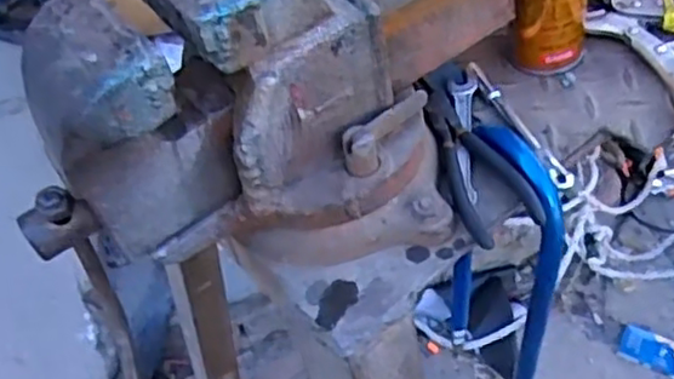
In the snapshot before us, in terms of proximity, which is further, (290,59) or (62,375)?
(62,375)

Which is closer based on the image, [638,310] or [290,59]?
[290,59]

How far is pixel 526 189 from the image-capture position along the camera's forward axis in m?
0.516

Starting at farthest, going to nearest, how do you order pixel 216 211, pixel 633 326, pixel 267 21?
pixel 633 326
pixel 216 211
pixel 267 21

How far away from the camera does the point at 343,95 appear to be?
480mm

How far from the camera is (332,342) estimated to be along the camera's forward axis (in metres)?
0.486

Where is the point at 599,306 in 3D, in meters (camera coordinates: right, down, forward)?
(0.414, 0.186, 1.207)

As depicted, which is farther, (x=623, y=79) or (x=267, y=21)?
(x=623, y=79)

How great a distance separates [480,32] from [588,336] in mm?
759

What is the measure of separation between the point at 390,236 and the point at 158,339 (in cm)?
69.6

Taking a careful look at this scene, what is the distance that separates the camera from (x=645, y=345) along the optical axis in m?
1.148

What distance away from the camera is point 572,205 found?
1173 mm

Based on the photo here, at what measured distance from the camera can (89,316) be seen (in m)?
1.082

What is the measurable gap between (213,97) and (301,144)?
6.1 cm

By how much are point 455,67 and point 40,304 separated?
2.481ft

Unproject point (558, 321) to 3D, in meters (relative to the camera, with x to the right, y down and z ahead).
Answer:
(0.346, 0.207, 1.197)

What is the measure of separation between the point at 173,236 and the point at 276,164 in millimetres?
80

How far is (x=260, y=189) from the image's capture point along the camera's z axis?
482 millimetres

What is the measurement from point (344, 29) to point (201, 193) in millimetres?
134

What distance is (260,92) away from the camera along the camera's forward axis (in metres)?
0.441

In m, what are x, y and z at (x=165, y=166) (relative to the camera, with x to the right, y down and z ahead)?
(-0.100, -0.013, 0.451)

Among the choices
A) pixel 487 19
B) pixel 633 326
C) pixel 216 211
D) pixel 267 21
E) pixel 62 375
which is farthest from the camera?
pixel 633 326

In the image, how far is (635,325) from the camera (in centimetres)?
118.9
